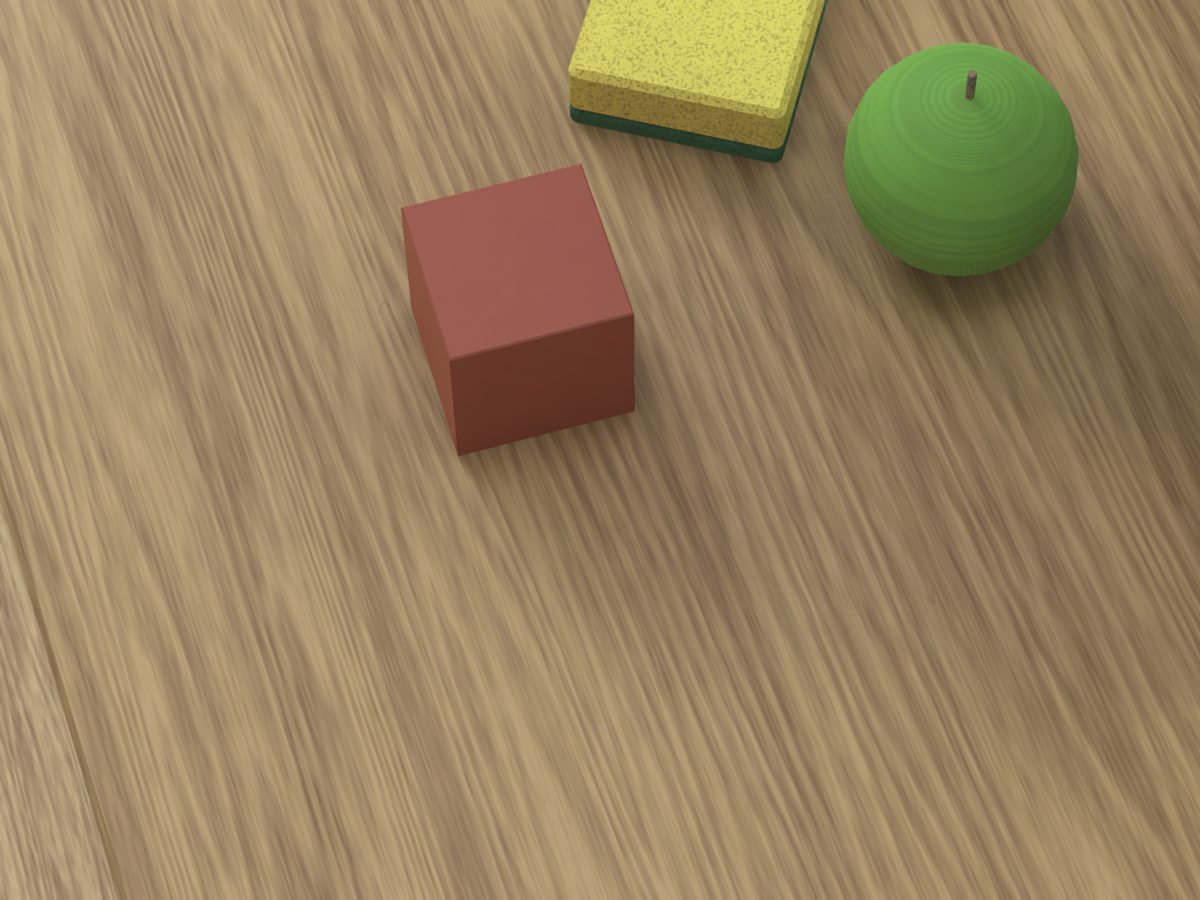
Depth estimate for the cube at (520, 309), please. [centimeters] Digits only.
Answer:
91.1
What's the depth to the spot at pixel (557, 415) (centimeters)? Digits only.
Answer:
94.3
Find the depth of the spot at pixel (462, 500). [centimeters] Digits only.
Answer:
93.9
